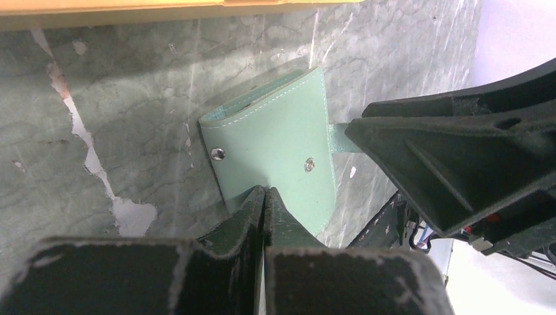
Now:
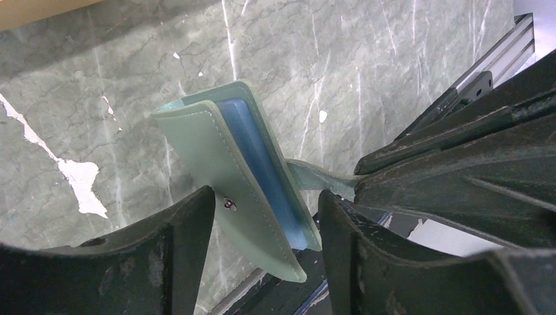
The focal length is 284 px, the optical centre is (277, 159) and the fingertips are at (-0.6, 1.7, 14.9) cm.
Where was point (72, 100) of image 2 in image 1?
[153, 123]
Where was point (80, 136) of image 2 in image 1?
[149, 169]
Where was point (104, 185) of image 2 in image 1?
[157, 234]
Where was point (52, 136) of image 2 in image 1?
[117, 166]
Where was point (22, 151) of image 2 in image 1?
[76, 183]
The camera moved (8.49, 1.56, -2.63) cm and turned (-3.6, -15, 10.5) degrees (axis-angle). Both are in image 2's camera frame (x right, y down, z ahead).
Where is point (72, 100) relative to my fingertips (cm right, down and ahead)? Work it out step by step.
In image 1: (153, 123)
Lens distortion: small
Corrected for the turn = (153, 123) rotated by (3.6, 15, -10.5) degrees = (228, 123)
Disparity in x = 228 - 72 = 156 px
Pixels from centre = 228 - 277 = -49 px
Depth = (focal length * move right - pixels from centre * move ahead) / disparity = (284 * 8.49 - (-49) * (-2.63)) / 156 = (2411.16 - 128.87) / 156 = 2282.29 / 156 = 14.6 cm
Right of the camera ≈ -10.7 cm
Down from the camera ≈ -3.1 cm
Offset = (right, down, depth) - fingertips = (-10.7, -3.1, 14.6) - (-0.6, 1.7, 14.9) = (-10.1, -4.8, -0.3) cm
If I closed now, would that point be between the fingertips? no
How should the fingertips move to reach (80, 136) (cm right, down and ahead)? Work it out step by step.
In image 1: (149, 169)
Lens distortion: small
Corrected for the turn = (149, 169) rotated by (3.6, 15, -10.5) degrees = (233, 166)
Disparity in x = 233 - 80 = 153 px
Pixels from centre = 233 - 277 = -44 px
Depth = (focal length * move right - pixels from centre * move ahead) / disparity = (284 * 8.49 - (-44) * (-2.63)) / 153 = (2411.16 - 115.72) / 153 = 2295.44 / 153 = 15.0 cm
Right of the camera = (x - centre x) * depth / focal length = (80 - 277) * 15.0 / 284 = -10.4 cm
Down from the camera = (y - centre y) * depth / focal length = (136 - 159) * 15.0 / 284 = -1.2 cm
Offset = (right, down, depth) - fingertips = (-10.4, -1.2, 15.0) - (-0.6, 1.7, 14.9) = (-9.8, -2.9, 0.1) cm
If I closed now, would that point be between the fingertips? no
